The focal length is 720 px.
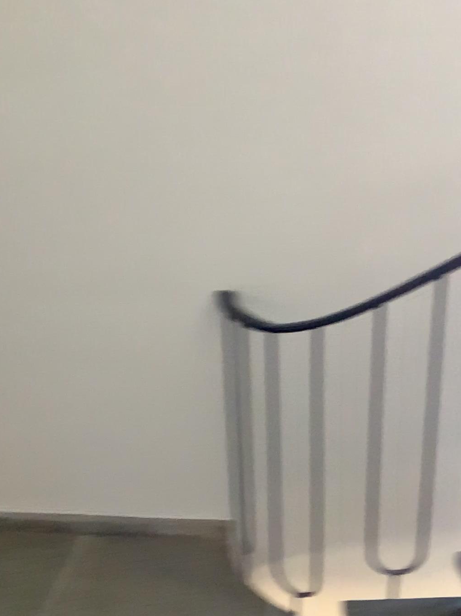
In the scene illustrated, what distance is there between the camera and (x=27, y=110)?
81.2 inches

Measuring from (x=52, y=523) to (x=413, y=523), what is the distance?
1.24 m

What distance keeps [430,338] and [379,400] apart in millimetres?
249

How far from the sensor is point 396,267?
2.09 meters

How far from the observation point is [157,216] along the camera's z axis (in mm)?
2125

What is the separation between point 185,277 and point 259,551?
101 centimetres

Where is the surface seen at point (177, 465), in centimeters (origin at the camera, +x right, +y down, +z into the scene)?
(-17, 53, 240)

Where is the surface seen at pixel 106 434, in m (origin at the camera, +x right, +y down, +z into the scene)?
(-0.41, 0.42, 2.39)

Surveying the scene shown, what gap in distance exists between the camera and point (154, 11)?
194cm

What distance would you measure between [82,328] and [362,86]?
1.09 meters

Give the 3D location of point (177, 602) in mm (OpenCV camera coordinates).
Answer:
(-160, 896, 2171)

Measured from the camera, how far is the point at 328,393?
2253 mm

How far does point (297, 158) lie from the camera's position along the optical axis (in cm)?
202

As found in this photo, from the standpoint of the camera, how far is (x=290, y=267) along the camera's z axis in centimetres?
213

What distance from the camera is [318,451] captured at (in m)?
2.31

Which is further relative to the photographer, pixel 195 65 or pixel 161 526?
pixel 161 526

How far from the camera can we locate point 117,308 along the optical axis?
7.33 feet

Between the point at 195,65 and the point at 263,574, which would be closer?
the point at 195,65

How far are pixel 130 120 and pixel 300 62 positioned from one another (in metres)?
0.49

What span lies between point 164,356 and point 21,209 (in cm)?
61
